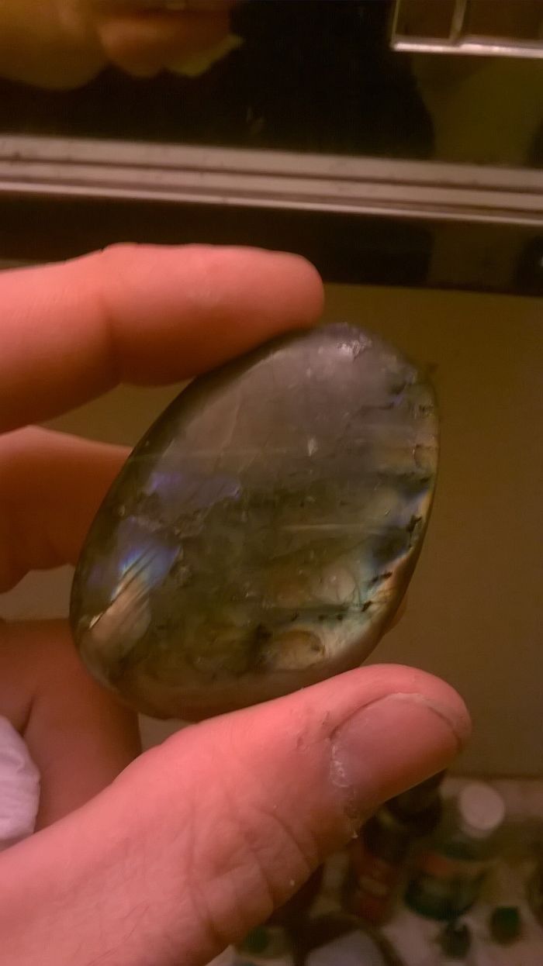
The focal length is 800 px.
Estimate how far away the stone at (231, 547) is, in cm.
11.2
